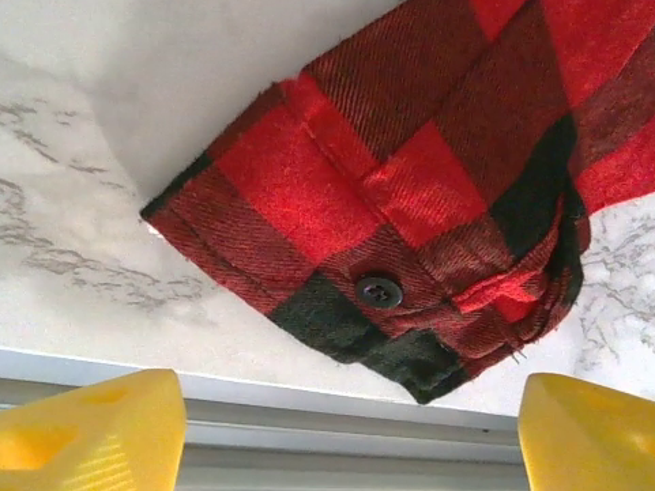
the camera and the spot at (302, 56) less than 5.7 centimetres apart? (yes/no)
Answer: no
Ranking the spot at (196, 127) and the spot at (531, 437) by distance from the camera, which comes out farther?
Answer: the spot at (196, 127)
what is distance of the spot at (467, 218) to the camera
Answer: 12.6 centimetres
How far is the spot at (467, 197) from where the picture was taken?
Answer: 12.4 centimetres
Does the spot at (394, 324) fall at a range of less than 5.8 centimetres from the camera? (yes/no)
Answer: no
